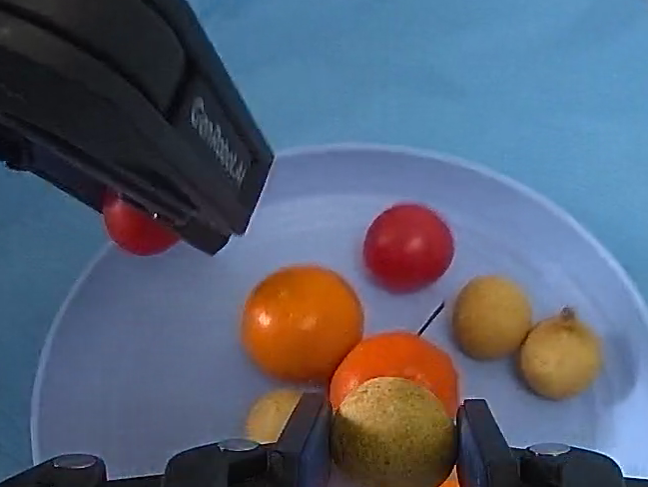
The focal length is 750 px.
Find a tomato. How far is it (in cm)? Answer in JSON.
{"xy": [406, 252], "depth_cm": 25.2}
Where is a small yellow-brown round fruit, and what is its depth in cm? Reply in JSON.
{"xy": [490, 320], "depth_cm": 23.6}
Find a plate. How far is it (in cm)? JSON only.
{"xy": [146, 370], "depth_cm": 23.2}
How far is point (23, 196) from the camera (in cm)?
29.5
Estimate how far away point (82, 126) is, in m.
0.114
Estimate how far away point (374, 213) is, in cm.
27.4
